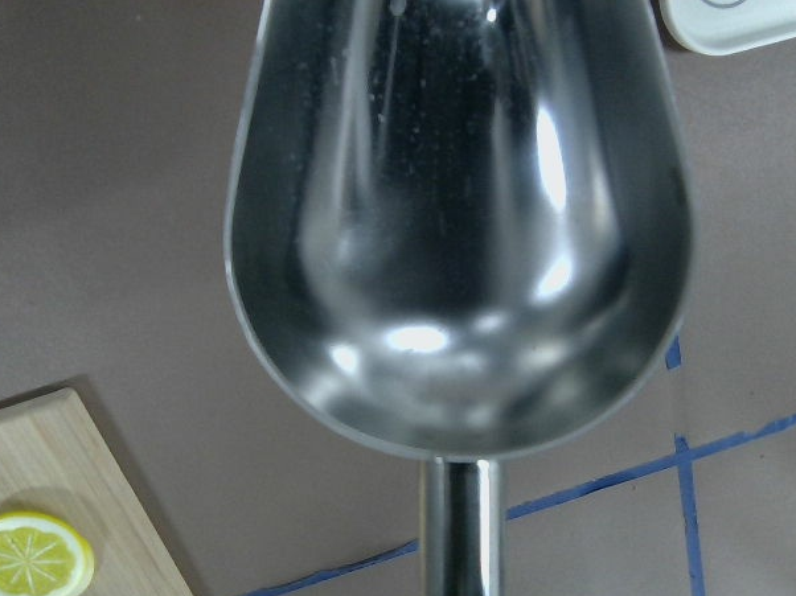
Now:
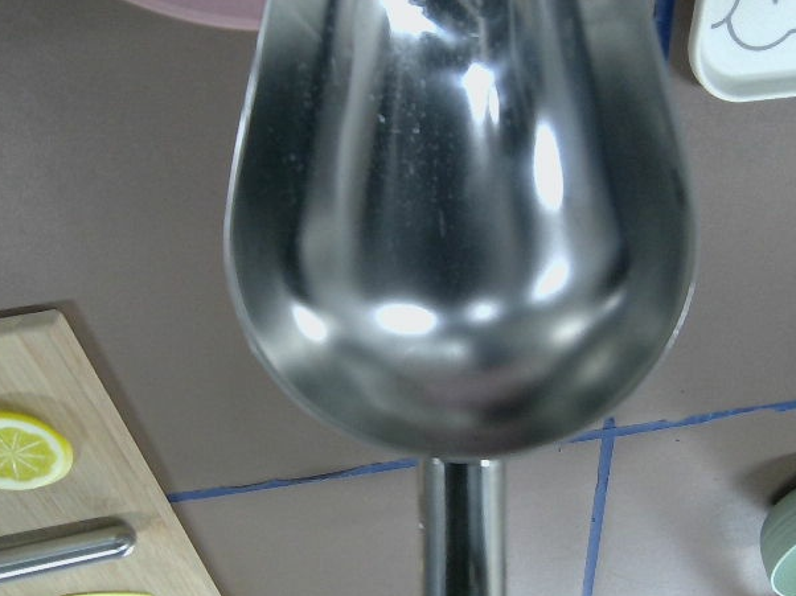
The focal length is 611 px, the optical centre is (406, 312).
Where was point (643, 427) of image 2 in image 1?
[720, 445]
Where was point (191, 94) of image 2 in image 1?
[190, 131]
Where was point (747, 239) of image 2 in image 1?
[774, 206]
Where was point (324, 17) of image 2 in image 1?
moved
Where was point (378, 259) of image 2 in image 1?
moved
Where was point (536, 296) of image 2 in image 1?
moved
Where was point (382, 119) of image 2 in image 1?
moved
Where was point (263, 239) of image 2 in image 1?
on the gripper
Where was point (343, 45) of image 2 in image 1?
moved
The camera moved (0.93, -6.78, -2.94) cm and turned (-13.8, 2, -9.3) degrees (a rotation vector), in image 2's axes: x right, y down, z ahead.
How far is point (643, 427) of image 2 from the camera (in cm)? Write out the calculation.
In image 1: (720, 445)
Lens distortion: small
Corrected for the turn = (720, 445) rotated by (13.8, -2, 9.3) degrees = (672, 340)
Shift in y = 340 - 427 = -87 px
Pixels from centre = 340 - 312 = 28 px
Depth = (focal length × move down - pixels from centre × move ahead) / shift = (611 × (-6.78) - 28 × (-2.94)) / (-87) = (-4142.58 - (-82.32)) / (-87) = -4060.26 / (-87) = 46.7 cm
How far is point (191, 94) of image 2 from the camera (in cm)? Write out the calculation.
In image 1: (190, 131)
Lens distortion: small
Corrected for the turn = (190, 131) rotated by (13.8, -2, 9.3) degrees = (188, -89)
Shift in y = -89 - 94 = -183 px
Pixels from centre = -89 - 312 = -401 px
Depth = (focal length × move down - pixels from centre × move ahead) / shift = (611 × (-6.78) - (-401) × (-2.94)) / (-183) = (-4142.58 - 1178.94) / (-183) = -5321.52 / (-183) = 29.1 cm
